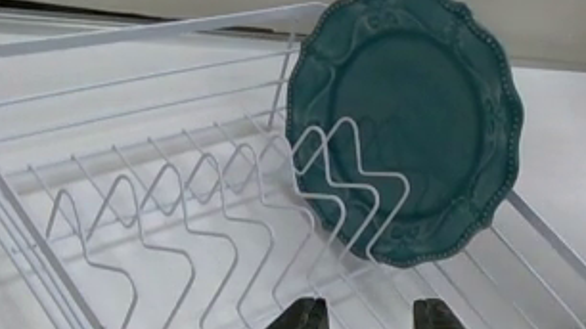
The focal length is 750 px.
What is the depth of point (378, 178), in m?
0.53
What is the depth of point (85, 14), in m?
0.66
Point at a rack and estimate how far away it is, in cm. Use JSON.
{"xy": [129, 159], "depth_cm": 56.7}
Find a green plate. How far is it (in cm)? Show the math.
Position in the image: (397, 64)
Edges: (315, 31), (492, 219)
Size in pixels = √((492 - 315)² + (219 - 31)²) = 258 px
True size ≈ 18.4 cm
Distance from the camera = focal length · true size / size in pixels = 750 · 18.4 / 258 = 53.5 cm
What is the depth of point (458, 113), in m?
0.50
